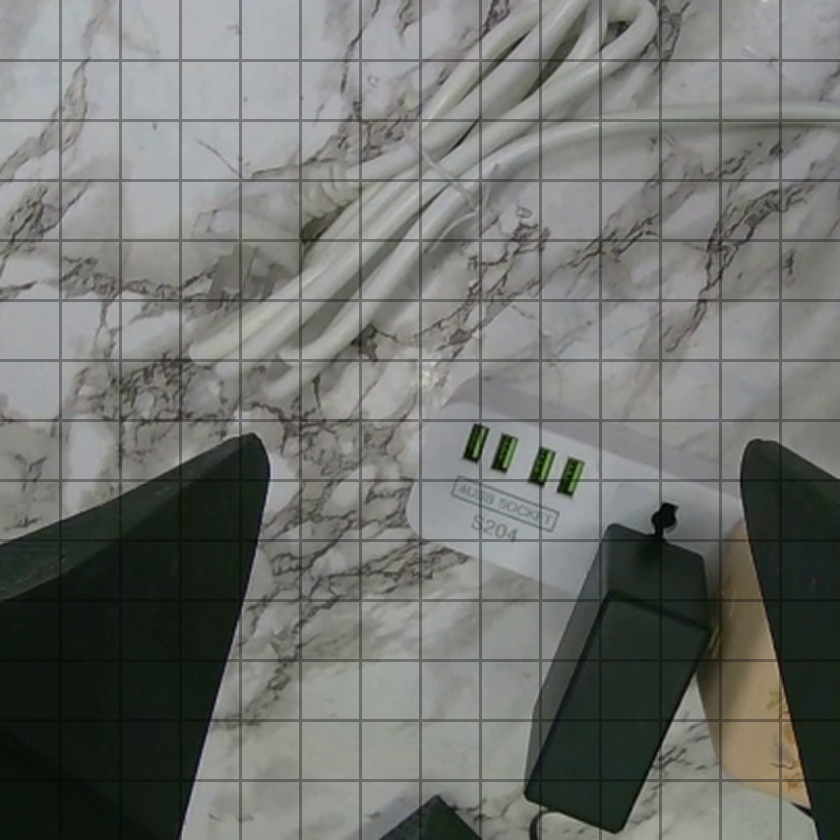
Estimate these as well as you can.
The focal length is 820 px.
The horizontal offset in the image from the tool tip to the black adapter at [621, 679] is 2.8 cm to the right.
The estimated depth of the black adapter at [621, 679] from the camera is 21.6 cm.
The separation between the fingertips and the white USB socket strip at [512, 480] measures 10.9 cm.
